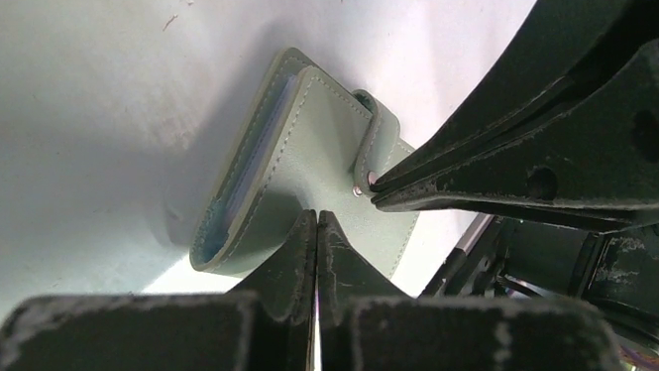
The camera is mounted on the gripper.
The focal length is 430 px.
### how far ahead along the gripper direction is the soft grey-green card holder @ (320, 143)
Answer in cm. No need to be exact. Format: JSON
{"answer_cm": 2}

